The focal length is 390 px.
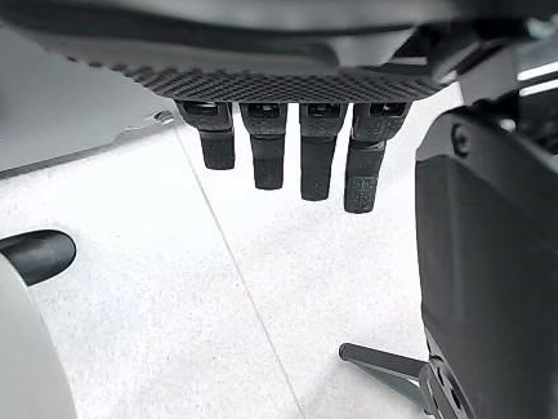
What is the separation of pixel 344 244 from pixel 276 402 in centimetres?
32.8

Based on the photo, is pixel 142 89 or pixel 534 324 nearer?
pixel 534 324

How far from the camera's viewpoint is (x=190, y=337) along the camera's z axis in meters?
0.601

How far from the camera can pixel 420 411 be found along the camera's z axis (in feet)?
2.709

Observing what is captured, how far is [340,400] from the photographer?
0.722 m

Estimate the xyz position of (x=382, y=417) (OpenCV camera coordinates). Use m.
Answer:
(0.207, 0.416, 0.767)

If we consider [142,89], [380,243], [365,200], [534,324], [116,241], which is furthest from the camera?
[380,243]

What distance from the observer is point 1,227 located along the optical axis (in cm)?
50.7

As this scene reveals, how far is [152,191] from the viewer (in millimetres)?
611

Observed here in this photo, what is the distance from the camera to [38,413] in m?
0.161

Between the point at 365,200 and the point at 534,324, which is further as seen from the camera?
the point at 365,200

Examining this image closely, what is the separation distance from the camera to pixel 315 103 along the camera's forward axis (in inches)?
4.40

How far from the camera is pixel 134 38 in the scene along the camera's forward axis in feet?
0.206

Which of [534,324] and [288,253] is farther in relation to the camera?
[288,253]

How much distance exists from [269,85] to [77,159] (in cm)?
56.5

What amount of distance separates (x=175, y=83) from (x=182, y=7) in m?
0.022

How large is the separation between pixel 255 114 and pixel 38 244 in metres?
0.475

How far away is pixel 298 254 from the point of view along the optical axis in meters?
0.734

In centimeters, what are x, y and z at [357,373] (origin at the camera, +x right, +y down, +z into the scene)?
(15.5, 32.2, 75.5)

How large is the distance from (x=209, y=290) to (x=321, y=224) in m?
0.267

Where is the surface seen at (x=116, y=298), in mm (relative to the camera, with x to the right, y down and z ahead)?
(-233, 127, 558)

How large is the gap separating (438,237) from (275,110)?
0.285 ft

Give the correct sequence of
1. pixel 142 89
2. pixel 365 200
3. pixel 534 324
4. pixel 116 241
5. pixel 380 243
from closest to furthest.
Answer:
pixel 534 324 < pixel 365 200 < pixel 142 89 < pixel 116 241 < pixel 380 243
